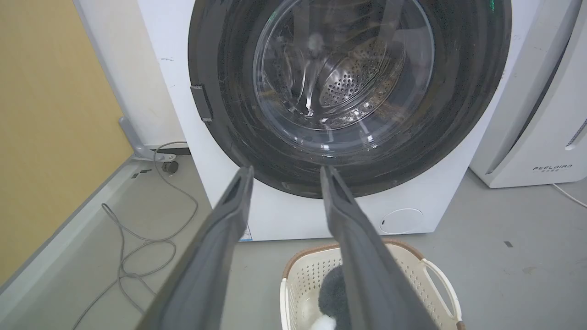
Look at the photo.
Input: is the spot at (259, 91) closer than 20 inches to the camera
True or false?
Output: true
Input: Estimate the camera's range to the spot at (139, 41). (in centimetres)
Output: Maybe 79.6 centimetres.
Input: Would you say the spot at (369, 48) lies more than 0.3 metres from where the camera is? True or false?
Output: true
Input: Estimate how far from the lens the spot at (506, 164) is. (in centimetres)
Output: 69.9 centimetres.
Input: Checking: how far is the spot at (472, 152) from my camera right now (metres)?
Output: Close to 0.462 metres.
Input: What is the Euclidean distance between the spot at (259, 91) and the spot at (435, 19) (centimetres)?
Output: Roughly 29.7 centimetres in a straight line.
